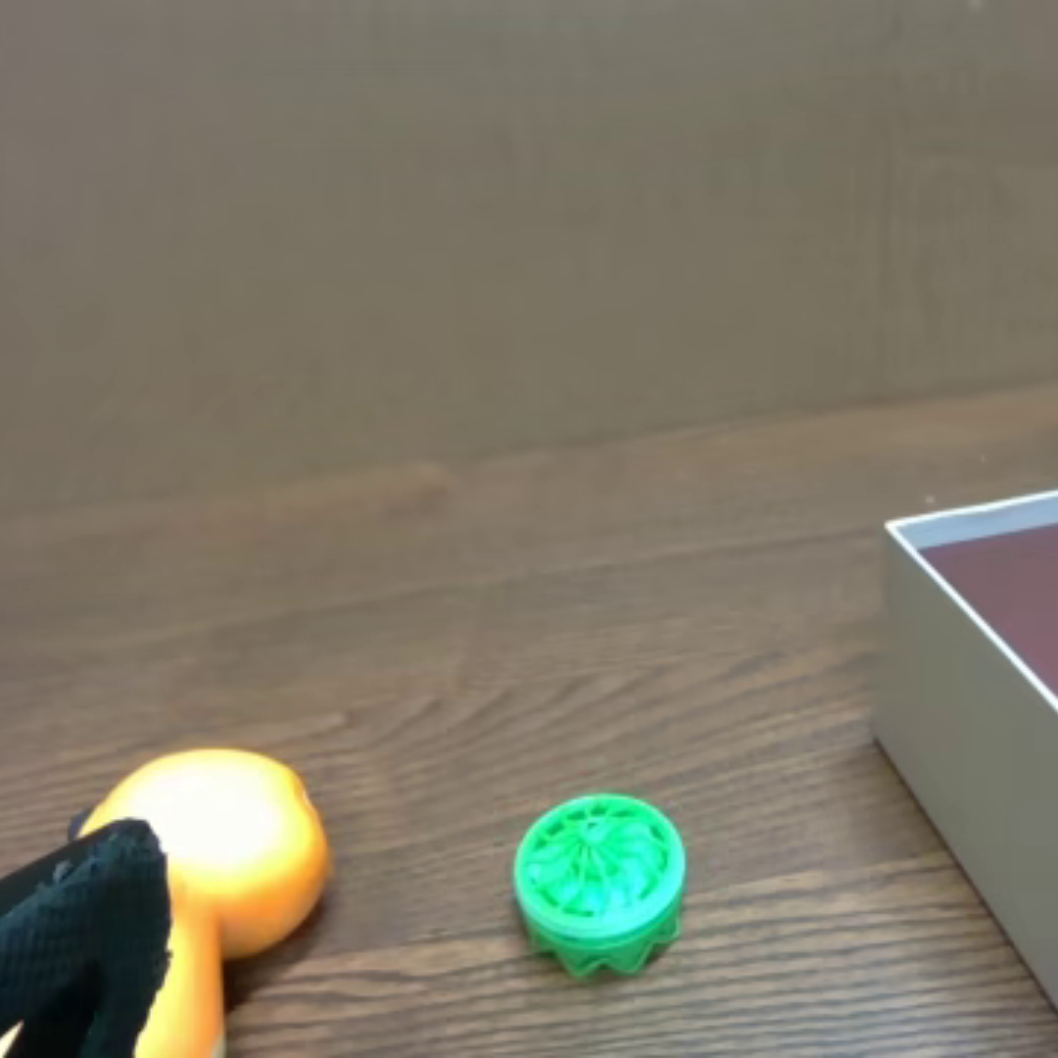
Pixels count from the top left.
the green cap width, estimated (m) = 0.048
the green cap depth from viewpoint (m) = 0.284
